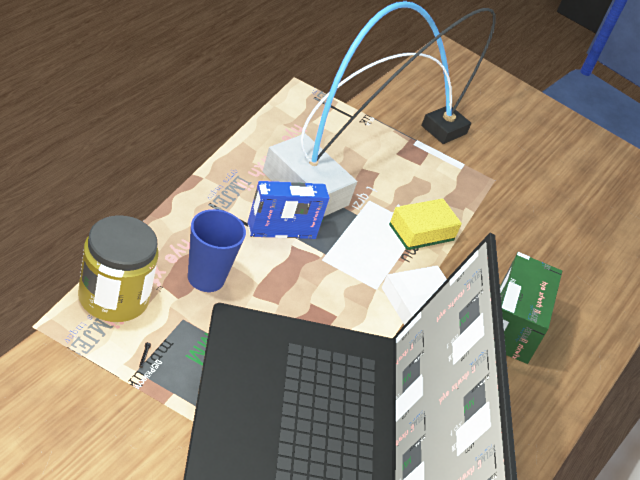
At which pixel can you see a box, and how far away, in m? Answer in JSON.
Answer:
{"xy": [527, 304], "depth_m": 1.444}

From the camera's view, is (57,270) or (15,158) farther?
(15,158)

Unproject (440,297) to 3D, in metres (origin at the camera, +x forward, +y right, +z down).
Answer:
(1.347, 0.147, 0.070)

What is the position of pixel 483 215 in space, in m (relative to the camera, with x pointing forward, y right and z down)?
(1.672, 0.247, -0.037)

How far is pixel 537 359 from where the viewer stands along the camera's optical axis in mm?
1483

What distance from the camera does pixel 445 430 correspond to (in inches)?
47.28

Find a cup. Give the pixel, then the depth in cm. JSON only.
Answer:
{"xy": [211, 259], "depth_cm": 137.2}

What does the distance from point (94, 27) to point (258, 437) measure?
2.282 metres

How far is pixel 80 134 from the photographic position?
2.942 meters

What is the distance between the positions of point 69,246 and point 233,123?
692mm

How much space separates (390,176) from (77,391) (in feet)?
2.059

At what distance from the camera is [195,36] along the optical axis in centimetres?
338.7

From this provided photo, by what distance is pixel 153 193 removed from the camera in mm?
2849

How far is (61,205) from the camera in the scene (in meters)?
2.739

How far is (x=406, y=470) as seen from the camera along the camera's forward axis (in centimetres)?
124.7

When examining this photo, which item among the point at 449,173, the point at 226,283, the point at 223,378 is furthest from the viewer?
the point at 449,173

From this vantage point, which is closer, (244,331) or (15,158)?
(244,331)

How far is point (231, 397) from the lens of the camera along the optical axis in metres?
1.299

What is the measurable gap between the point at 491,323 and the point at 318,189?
38.3 centimetres
